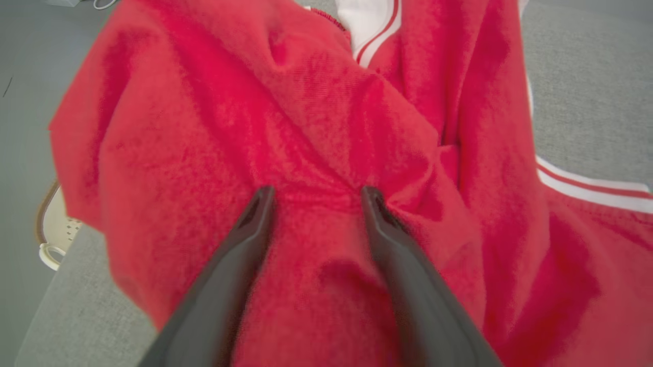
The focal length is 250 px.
* **true distance the spot at (81,292) to the spot at (556,149):** 31 cm
* **estimated depth of the spot at (600,193):** 13 cm
* **estimated depth of the spot at (580,48):** 17 cm
